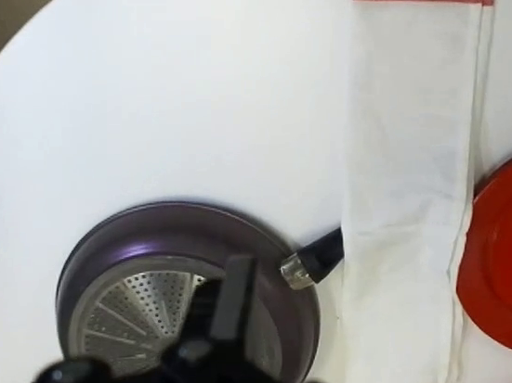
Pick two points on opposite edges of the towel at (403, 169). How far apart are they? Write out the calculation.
Physical size ≈ 13.6 cm
Edges: (346, 166), (473, 174)
Size in pixels = √((473 − 346)² + (174 − 166)²) = 127 px
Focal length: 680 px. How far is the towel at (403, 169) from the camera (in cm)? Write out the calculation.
Distance from the camera = focal length × physical size / size in pixels = 680 × 13.6 / 127 = 72.8 cm
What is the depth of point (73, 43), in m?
0.700
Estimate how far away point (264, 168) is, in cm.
74.6
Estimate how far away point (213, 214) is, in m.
0.740
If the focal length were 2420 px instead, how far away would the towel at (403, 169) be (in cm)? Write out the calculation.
Distance from the camera = focal length × physical size / size in pixels = 2420 × 13.6 / 127 = 259.1 cm
